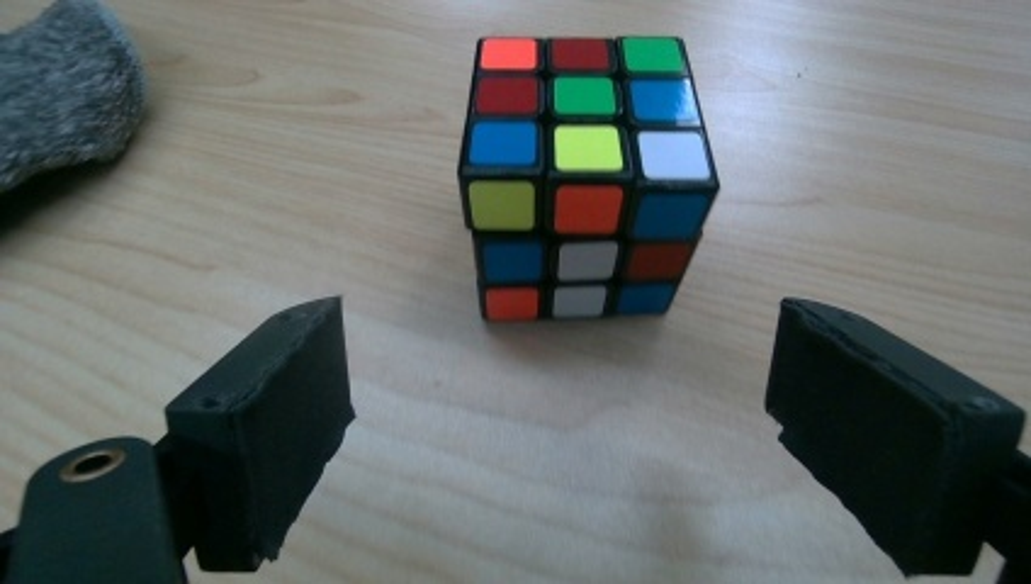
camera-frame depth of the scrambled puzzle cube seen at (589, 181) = 0.11 m
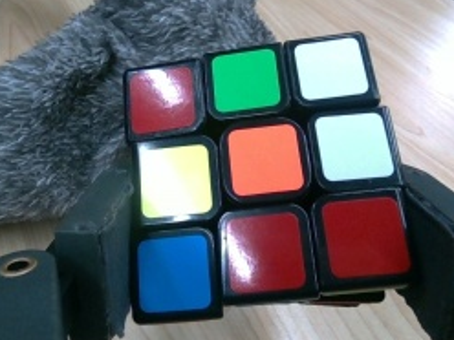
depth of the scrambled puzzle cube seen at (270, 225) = 0.08 m
